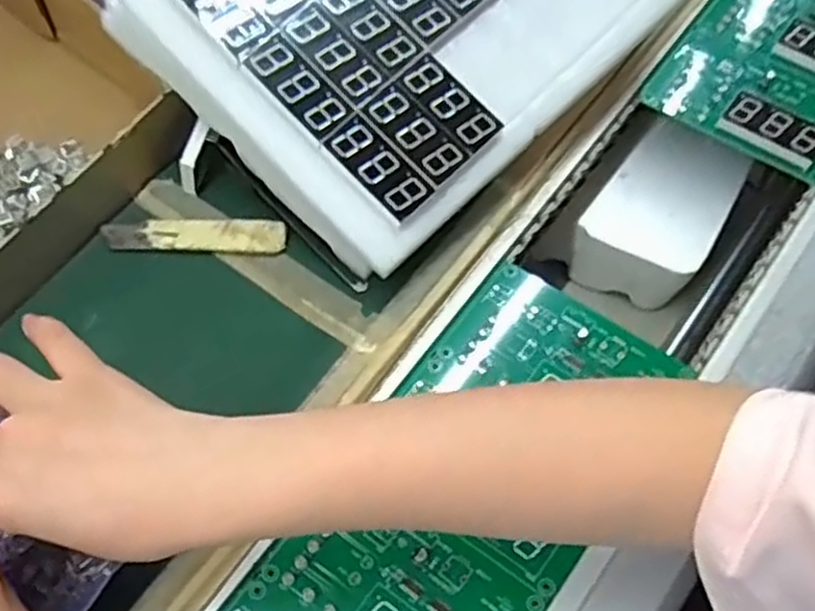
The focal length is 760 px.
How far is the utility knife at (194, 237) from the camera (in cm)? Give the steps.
Edges: (100, 233), (287, 238)
Real size across the line of sight ~ 11.1 cm
Size in the image = sqrt((287 - 100)**2 + (238 - 233)**2) = 187 px
Depth = focal length * real size / size in the image = 760 * 11.1 / 187 = 45.1 cm
